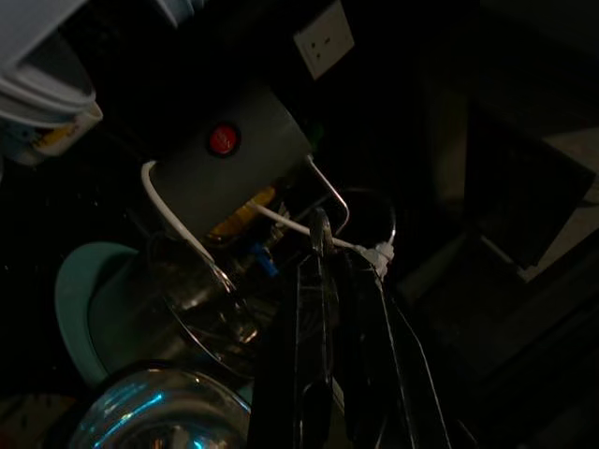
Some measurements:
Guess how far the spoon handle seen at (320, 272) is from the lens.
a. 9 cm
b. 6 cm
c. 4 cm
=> a. 9 cm
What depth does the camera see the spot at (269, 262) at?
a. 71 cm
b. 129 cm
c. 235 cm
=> a. 71 cm
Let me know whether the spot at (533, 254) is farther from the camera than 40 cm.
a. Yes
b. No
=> a. Yes
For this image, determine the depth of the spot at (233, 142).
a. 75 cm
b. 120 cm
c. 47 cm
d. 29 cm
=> c. 47 cm
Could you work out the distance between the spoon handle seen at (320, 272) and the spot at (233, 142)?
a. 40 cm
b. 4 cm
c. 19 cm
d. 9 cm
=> a. 40 cm
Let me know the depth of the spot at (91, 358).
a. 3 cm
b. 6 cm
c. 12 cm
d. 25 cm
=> d. 25 cm
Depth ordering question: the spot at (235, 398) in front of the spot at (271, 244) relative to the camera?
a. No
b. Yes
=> b. Yes
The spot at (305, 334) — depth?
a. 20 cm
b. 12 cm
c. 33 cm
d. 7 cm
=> d. 7 cm
